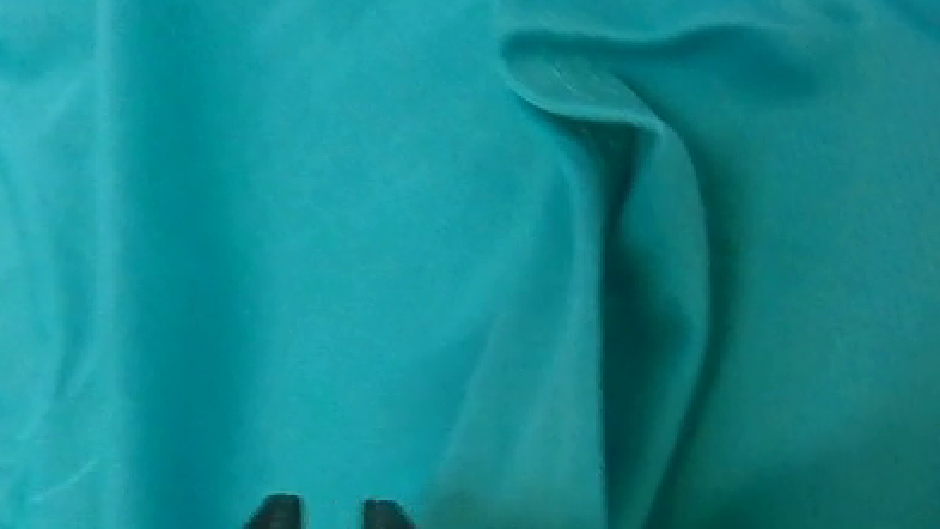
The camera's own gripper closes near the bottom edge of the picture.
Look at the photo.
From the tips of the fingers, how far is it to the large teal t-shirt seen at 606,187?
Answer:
7.1 cm
